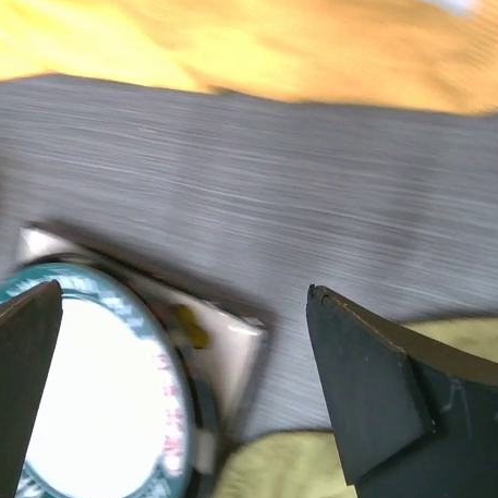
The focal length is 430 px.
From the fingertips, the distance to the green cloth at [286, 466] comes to 172 mm.
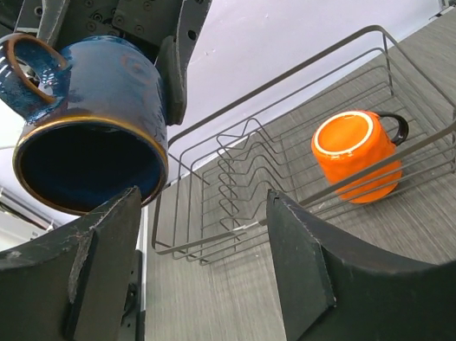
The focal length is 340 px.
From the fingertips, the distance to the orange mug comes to 294 mm.
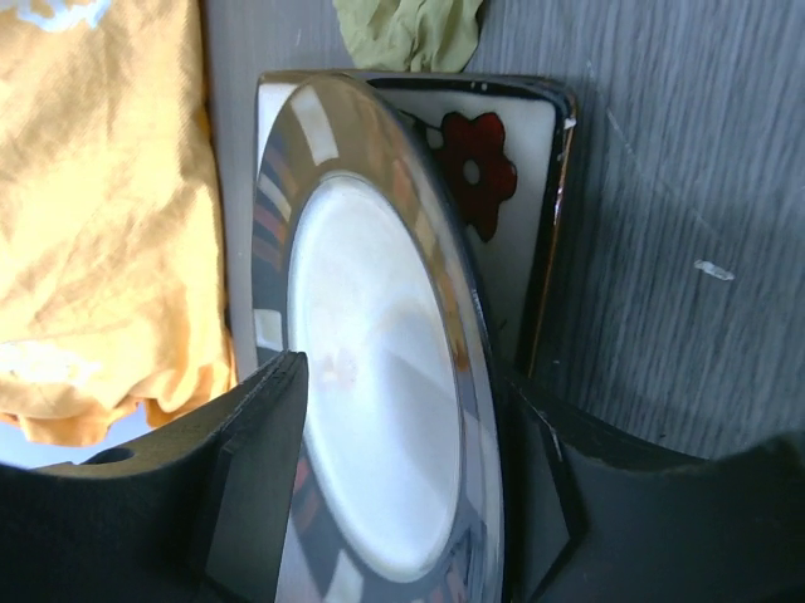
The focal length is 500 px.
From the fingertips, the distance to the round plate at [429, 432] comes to 32 mm.
